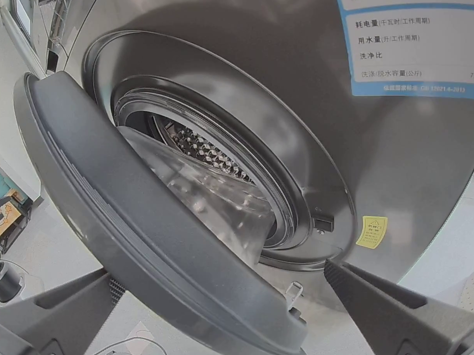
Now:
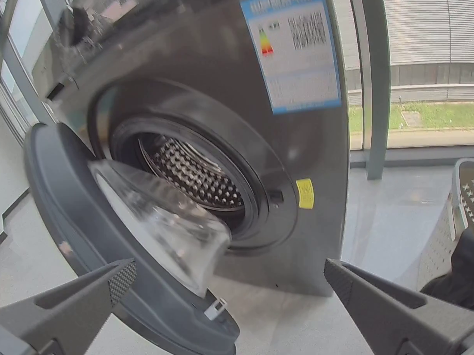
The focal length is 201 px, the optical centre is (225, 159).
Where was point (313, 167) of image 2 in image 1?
[397, 199]
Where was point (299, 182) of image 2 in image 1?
[368, 218]
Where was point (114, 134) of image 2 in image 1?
[113, 111]
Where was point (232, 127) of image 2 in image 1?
[265, 113]
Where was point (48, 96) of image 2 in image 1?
[48, 68]
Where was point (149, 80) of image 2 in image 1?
[131, 34]
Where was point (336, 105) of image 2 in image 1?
out of view
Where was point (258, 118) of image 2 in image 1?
[319, 102]
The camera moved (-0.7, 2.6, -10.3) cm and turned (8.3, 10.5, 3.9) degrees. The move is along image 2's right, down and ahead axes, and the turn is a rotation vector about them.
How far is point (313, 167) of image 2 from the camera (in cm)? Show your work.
In image 1: (397, 199)
Lens distortion: too large to triangulate
Depth by eye: about 22.1 cm
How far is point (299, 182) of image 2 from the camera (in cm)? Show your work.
In image 1: (368, 218)
Lens distortion: too large to triangulate
Depth by eye: about 24.3 cm
